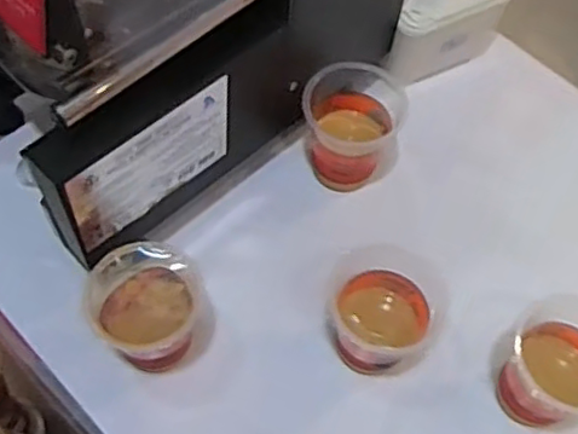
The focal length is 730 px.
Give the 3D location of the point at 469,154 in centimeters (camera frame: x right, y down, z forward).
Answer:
(17.6, -6.0, 73.3)

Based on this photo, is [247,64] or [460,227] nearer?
[247,64]

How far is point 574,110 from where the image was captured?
2.498ft

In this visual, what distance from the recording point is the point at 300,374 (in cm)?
63.9

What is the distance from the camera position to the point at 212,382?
0.63 meters

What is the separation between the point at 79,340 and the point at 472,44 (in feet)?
1.60

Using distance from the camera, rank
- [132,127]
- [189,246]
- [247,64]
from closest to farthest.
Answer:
[132,127] < [247,64] < [189,246]

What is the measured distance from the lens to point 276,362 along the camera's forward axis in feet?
2.11

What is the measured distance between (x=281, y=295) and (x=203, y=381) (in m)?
0.11

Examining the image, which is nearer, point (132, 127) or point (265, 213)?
point (132, 127)

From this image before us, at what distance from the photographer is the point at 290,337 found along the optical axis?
2.156 ft

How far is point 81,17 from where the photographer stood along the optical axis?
0.44 m

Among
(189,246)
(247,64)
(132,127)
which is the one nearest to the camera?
(132,127)

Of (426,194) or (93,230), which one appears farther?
(426,194)

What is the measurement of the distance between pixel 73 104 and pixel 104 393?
0.27 meters

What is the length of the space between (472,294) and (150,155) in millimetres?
327

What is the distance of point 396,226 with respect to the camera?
27.98 inches

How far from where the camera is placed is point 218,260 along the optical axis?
0.68 m

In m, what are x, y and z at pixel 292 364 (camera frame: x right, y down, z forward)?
(0.002, 0.131, 0.644)

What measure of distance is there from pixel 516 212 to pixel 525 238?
0.03 m

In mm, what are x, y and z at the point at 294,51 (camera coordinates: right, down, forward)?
(4, -136, 616)

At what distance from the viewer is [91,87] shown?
1.600 feet

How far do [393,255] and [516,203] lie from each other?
0.20 m
